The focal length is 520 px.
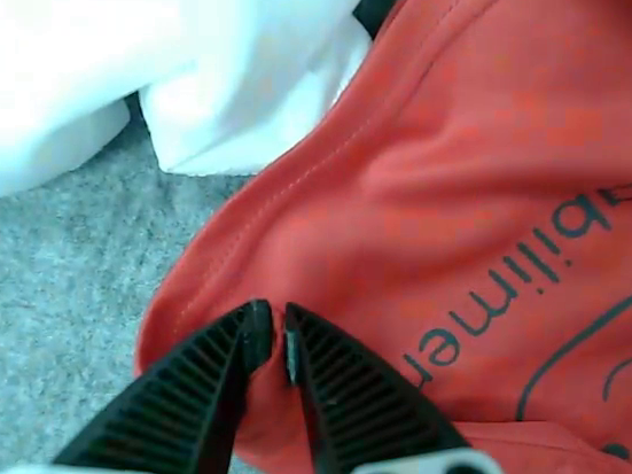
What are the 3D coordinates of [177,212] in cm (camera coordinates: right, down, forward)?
(-4.3, -0.7, 16.0)

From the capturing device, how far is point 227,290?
0.145 metres

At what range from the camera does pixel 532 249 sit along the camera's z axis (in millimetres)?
151

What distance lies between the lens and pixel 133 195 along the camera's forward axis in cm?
15.7

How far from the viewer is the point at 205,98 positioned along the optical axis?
0.106m

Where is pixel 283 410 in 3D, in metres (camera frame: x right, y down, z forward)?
(-0.008, 0.044, 0.134)

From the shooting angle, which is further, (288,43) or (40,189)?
(40,189)

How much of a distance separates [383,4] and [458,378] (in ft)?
0.361

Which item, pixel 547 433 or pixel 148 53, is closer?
pixel 148 53

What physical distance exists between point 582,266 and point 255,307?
3.70 inches

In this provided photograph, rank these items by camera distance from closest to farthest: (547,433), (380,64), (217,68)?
1. (217,68)
2. (380,64)
3. (547,433)

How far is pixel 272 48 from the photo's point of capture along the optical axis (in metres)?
0.103

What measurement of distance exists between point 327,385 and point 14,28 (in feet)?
0.308

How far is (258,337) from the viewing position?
0.400ft

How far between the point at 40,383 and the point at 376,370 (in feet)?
0.414

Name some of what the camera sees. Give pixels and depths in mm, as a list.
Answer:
- white shirt [115, 54]: 105 mm

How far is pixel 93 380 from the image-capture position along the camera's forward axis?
172mm

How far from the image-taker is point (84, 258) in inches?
6.37
